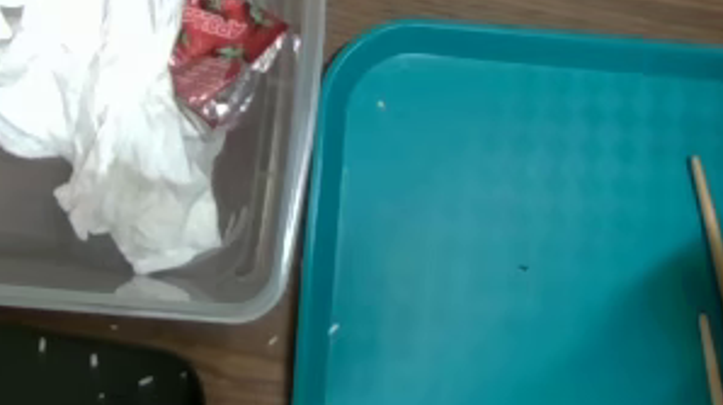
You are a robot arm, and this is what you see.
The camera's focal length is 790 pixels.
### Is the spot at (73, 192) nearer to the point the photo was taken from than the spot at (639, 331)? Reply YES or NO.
YES

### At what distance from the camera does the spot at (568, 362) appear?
roughly 400 mm

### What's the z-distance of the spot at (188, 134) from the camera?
roughly 349 mm

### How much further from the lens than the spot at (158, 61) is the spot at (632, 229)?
roughly 70 mm

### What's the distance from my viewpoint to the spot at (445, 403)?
roughly 392 mm

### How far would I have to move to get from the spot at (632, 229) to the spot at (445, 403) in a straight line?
roughly 131 mm

